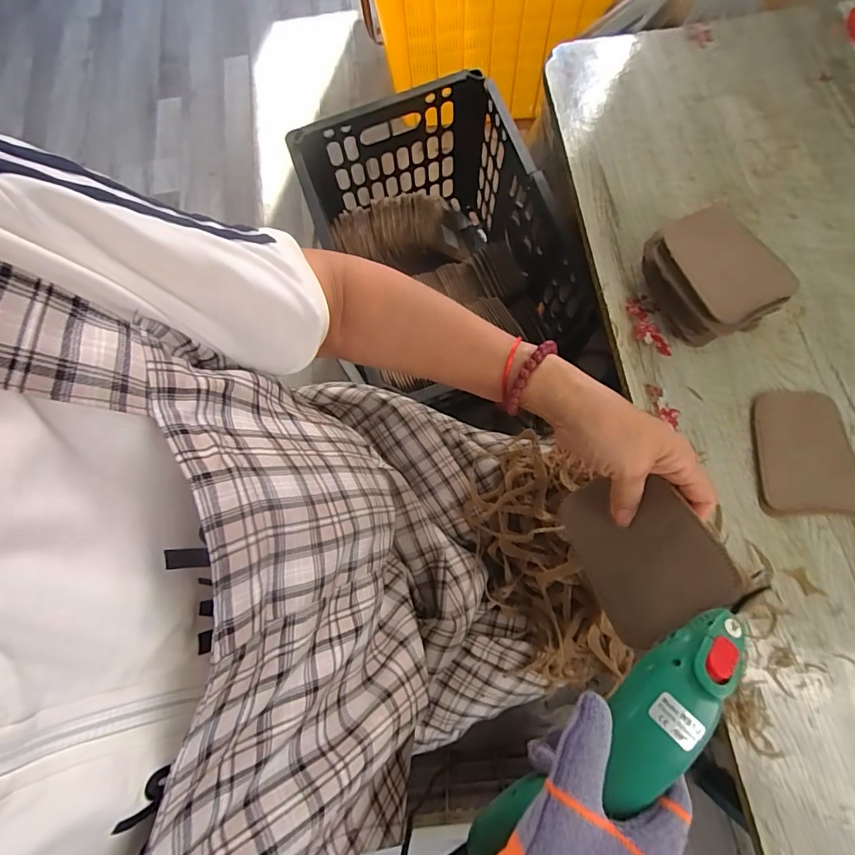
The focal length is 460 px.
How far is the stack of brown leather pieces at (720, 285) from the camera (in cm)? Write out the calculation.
Edge pixels: (674, 220), (751, 327)
Actual size: about 13.2 cm
Size in pixels = sqrt((751 - 674)^2 + (327 - 220)^2) = 132 px
Distance from the camera = focal length * actual size / size in pixels = 460 * 13.2 / 132 = 46.0 cm
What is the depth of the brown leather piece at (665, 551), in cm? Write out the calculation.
Edge pixels: (595, 478), (674, 631)
Actual size: about 12.1 cm
Size in pixels = sqrt((674 - 595)^2 + (631 - 478)^2) = 172 px
Distance from the camera = focal length * actual size / size in pixels = 460 * 12.1 / 172 = 32.4 cm
